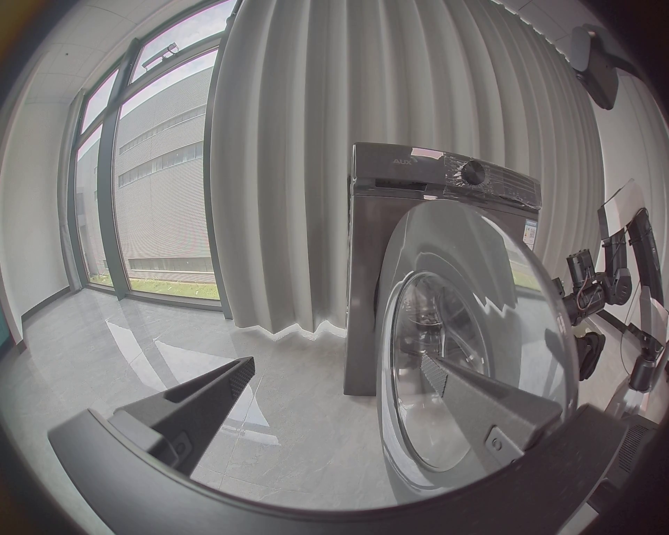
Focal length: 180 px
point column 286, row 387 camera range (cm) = 66
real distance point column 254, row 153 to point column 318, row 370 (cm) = 102
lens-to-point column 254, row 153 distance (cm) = 68
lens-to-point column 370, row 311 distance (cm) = 49
